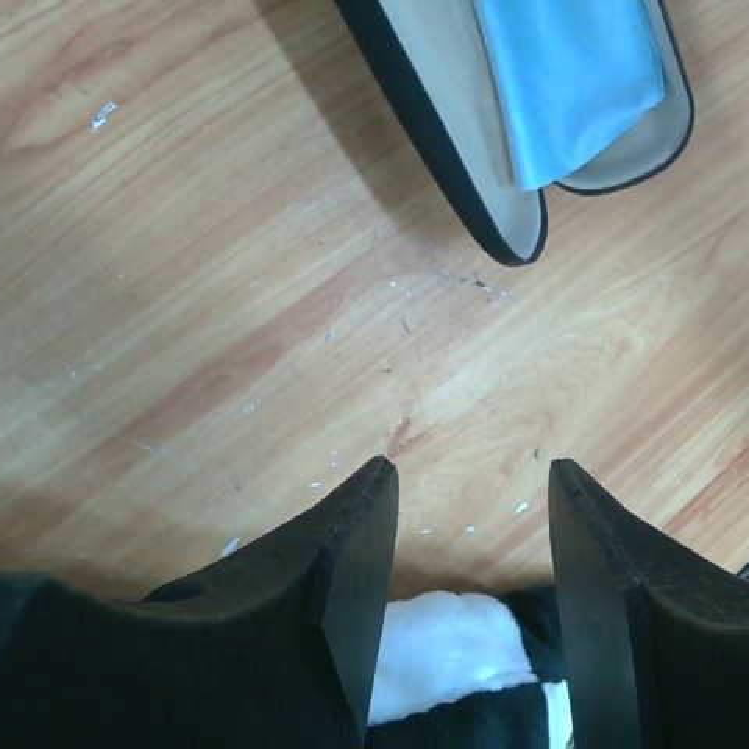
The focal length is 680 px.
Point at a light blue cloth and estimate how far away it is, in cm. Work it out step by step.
Position in the image: (575, 53)
Edges: (499, 96), (660, 58)
Size in the image = √((660 − 499)² + (96 − 58)²) = 165 px
Real size ≈ 5.6 cm
Depth = focal length × real size ÷ size in the image = 680 × 5.6 ÷ 165 = 23.1 cm
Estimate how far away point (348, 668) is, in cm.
9.5
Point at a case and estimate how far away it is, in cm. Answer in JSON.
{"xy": [418, 35], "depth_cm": 19.5}
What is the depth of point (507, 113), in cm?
23.6
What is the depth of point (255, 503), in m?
0.252
